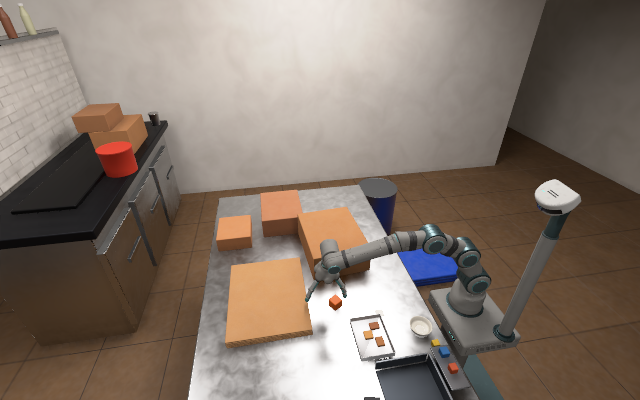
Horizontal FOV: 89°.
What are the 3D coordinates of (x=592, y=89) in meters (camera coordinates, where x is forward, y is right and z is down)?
(4.637, 3.887, -1.576)

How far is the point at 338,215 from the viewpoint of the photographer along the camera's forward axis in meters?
1.976

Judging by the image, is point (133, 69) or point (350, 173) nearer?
point (133, 69)

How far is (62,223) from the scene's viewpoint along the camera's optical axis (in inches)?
78.34

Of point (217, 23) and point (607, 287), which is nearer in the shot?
point (607, 287)

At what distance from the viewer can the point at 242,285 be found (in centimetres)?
166.3

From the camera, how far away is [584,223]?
11.995 ft

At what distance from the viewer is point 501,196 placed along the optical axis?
415.2cm

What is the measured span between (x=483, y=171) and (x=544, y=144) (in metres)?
1.725

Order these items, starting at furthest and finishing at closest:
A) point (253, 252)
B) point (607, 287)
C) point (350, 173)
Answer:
point (350, 173)
point (607, 287)
point (253, 252)

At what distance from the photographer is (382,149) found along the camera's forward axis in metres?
4.421

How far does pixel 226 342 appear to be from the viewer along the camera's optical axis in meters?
1.391

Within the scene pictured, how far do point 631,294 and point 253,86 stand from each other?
162.53 inches

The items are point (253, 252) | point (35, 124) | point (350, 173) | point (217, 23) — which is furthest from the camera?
point (350, 173)

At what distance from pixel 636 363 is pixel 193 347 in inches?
124.03

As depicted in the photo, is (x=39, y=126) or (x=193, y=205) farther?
(x=193, y=205)

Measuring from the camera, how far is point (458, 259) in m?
1.374

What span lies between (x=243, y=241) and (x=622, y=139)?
16.958 feet

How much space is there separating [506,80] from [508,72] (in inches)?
3.88

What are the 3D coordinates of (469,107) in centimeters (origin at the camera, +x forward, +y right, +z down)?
(431.8, 198.5, -122.8)

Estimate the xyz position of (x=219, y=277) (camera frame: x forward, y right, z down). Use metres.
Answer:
(1.765, -0.546, 0.421)

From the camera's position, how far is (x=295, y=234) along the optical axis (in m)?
2.077

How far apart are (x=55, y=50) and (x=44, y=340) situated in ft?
8.206
